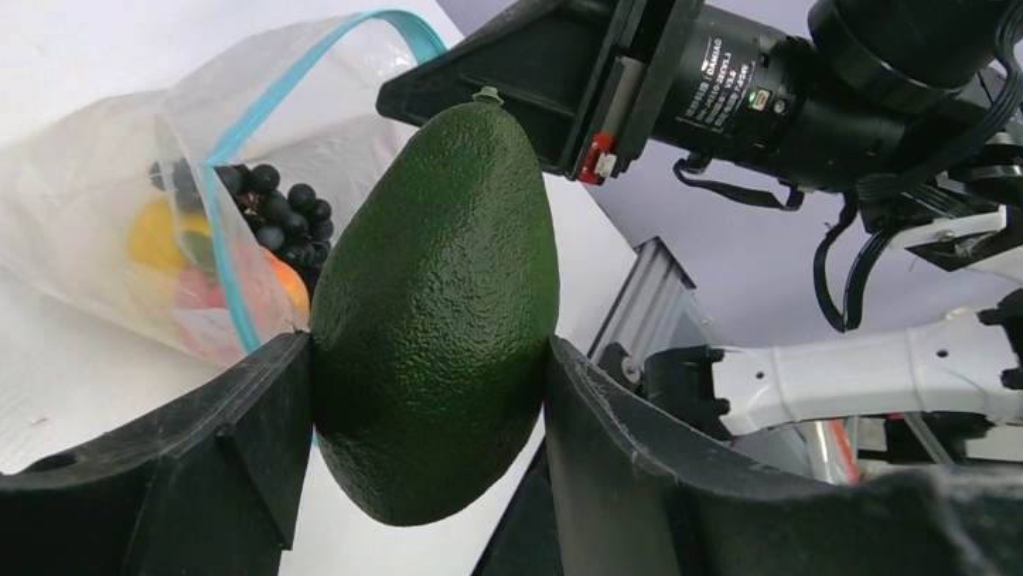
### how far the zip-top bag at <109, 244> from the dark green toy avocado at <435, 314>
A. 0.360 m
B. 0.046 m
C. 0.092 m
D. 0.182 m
A. 0.360 m

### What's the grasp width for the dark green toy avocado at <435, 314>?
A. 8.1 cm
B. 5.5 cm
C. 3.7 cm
B. 5.5 cm

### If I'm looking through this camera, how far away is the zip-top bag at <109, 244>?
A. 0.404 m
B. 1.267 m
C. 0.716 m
A. 0.404 m

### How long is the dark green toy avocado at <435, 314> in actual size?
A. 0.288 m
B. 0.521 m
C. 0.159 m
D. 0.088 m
D. 0.088 m

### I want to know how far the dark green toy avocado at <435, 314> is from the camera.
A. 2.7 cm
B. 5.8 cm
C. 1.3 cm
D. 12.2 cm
D. 12.2 cm

